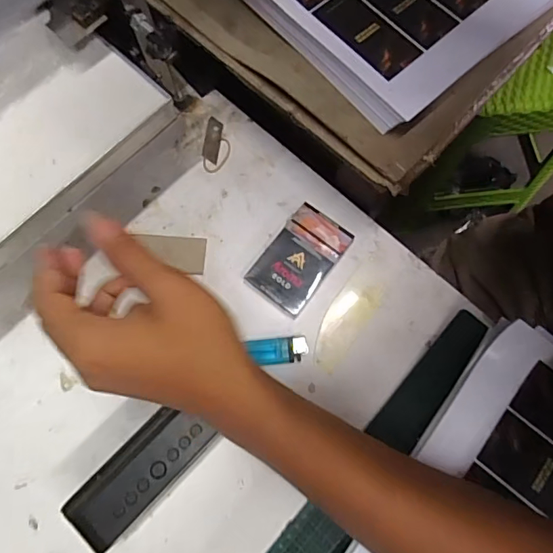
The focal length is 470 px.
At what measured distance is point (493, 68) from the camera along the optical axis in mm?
420

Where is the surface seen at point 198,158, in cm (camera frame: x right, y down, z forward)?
(-8.3, -12.6, 49.8)

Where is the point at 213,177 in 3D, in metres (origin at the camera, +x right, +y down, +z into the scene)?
(-0.064, -0.103, 0.484)

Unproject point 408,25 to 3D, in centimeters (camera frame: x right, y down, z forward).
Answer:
(11.8, -22.4, 40.0)

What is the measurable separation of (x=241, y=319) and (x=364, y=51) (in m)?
0.27

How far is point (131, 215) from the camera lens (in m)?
0.47

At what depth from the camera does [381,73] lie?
383 millimetres

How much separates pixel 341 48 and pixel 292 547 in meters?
0.42

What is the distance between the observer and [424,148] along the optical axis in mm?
401

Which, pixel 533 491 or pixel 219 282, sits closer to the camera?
pixel 533 491

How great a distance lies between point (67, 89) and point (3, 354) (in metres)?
0.24

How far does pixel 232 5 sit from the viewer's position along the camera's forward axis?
0.44 meters

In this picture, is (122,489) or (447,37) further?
(447,37)

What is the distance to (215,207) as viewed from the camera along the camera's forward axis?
18.83 inches

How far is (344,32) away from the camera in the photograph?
396mm

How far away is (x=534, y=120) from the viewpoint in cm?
78.6

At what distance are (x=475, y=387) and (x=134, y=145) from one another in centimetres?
33.5

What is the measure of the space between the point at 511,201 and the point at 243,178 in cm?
84.5

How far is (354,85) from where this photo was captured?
390mm

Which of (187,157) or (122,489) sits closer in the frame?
(122,489)

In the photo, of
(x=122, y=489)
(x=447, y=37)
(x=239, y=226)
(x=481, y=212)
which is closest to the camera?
(x=122, y=489)

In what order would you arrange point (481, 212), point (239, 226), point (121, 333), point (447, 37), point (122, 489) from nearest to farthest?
point (121, 333) < point (122, 489) < point (447, 37) < point (239, 226) < point (481, 212)

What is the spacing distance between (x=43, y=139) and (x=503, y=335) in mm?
396
